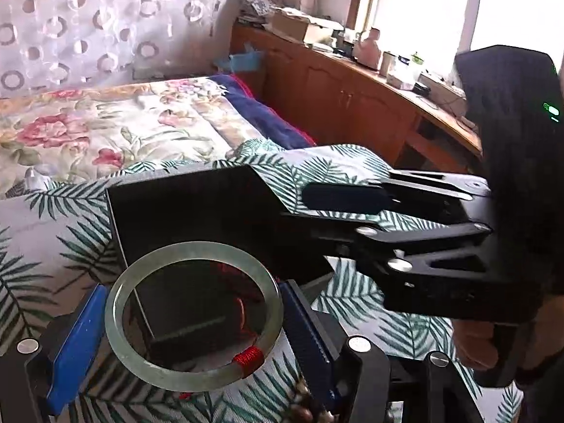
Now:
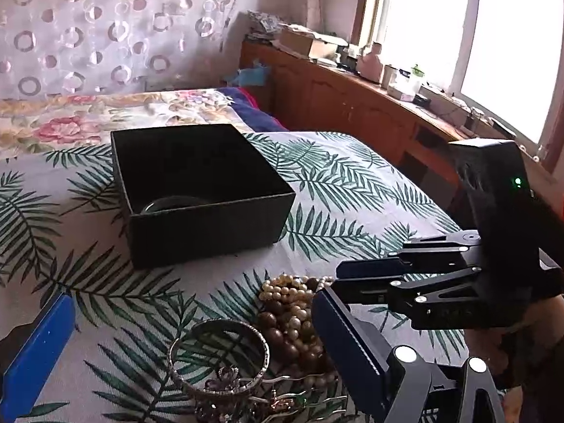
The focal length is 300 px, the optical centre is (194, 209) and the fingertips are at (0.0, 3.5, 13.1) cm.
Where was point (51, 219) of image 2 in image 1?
[45, 299]
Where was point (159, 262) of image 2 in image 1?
[179, 357]
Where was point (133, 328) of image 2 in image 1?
out of view
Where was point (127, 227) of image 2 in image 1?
[137, 311]
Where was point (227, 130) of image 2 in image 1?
[241, 172]
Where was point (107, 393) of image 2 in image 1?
out of view
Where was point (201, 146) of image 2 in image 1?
[209, 191]
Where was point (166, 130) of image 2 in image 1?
[171, 181]
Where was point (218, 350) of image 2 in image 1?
out of view
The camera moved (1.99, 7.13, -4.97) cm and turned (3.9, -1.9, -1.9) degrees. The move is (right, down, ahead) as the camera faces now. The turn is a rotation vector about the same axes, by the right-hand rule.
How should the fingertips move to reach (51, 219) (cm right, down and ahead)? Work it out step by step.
Same point in image 1: (45, 299)
Lens distortion: too large to triangulate
Depth by eye: about 25.4 cm
Right of the camera: about -13.2 cm
Down from the camera: about 0.9 cm
Offset = (right, down, depth) - fingertips = (-13.2, 0.9, 25.4) - (0.0, 3.5, 13.1) = (-13.2, -2.6, 12.3) cm
Between the fingers? no
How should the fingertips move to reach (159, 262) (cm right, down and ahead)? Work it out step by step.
Same point in image 1: (179, 357)
Lens distortion: too large to triangulate
Depth by eye: about 22.1 cm
Right of the camera = (x - centre x) * depth / focal length = (159 - 194) * 22.1 / 300 = -2.6 cm
Down from the camera = (y - centre y) * depth / focal length = (262 - 209) * 22.1 / 300 = 3.9 cm
Offset = (right, down, depth) - fingertips = (-2.6, 3.9, 22.1) - (0.0, 3.5, 13.1) = (-2.6, 0.4, 9.0) cm
Between the fingers? no
